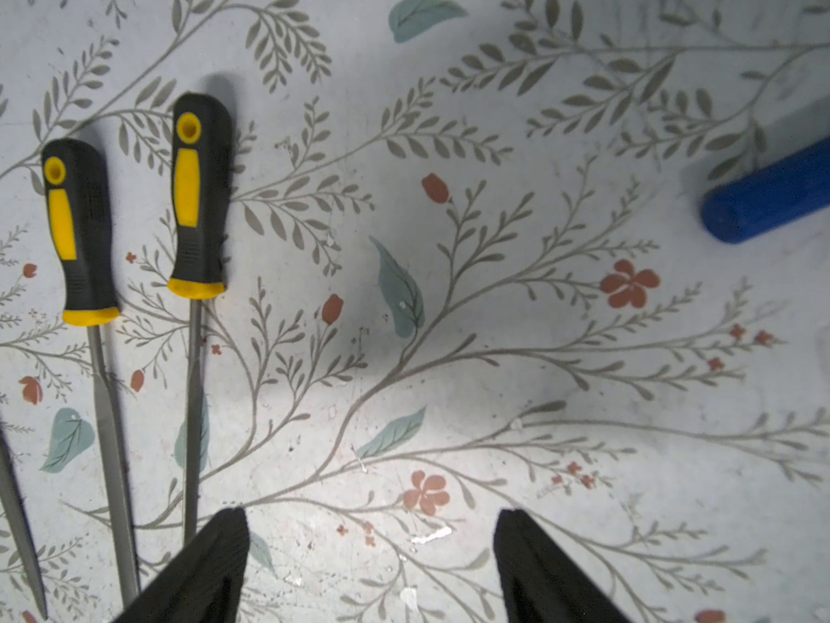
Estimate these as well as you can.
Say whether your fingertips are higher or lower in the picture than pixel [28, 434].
Lower.
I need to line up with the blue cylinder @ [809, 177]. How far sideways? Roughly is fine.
11 centimetres to the right.
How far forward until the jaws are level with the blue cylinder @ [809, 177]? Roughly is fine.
Approximately 3 centimetres.
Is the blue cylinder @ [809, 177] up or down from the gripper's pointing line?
Up.
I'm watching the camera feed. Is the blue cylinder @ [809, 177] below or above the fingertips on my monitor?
Above.
